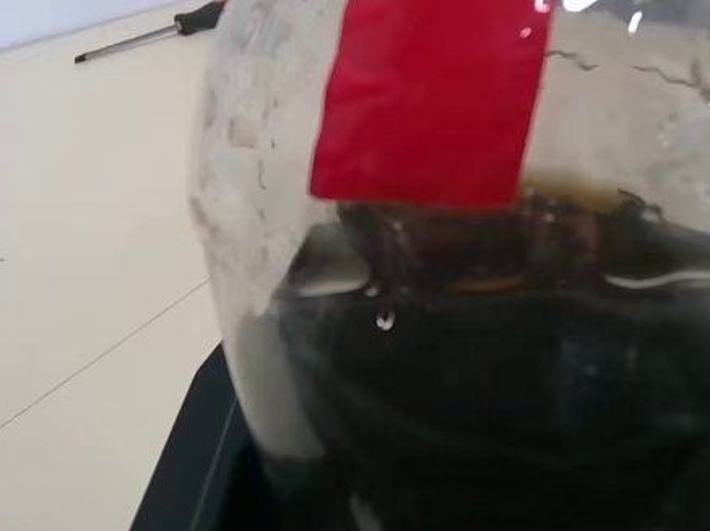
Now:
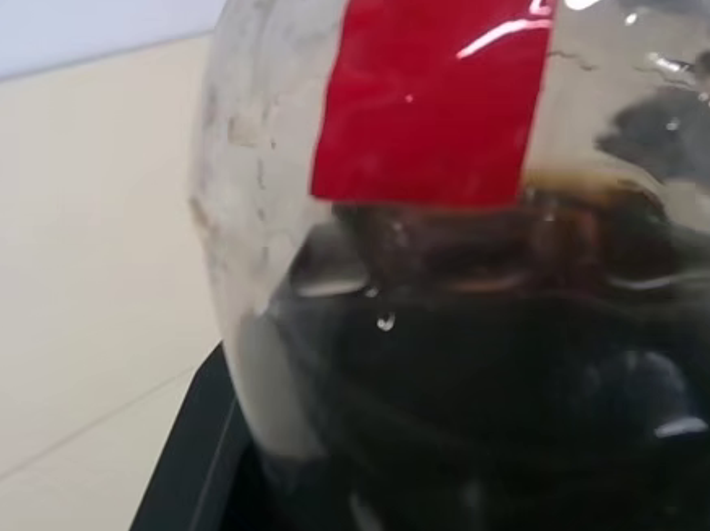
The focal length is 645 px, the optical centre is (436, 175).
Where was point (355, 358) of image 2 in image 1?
on the gripper
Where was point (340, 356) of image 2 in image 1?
on the gripper
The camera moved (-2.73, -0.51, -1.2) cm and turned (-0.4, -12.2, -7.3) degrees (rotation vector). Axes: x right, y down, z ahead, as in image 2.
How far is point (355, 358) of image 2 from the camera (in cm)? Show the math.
Match in image 1: it moves with the camera, so can't triangulate
Depth ≈ 7.8 cm
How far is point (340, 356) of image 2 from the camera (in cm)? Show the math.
Match in image 1: it moves with the camera, so can't triangulate
Depth ≈ 7.9 cm
